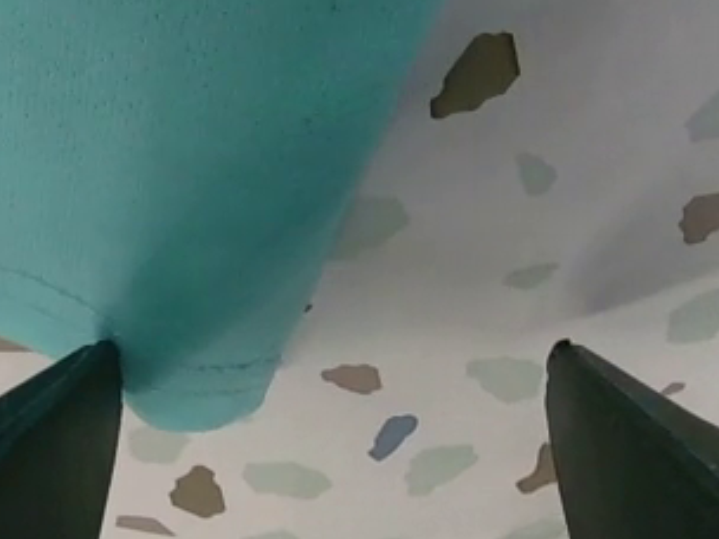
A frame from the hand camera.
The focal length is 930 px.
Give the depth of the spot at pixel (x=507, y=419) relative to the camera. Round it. 18 centimetres
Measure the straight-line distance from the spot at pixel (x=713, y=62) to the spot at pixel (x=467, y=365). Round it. 7 centimetres
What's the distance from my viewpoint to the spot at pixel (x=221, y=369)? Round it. 16 centimetres
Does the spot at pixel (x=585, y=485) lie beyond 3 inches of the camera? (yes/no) yes
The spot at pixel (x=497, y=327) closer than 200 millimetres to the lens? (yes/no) yes
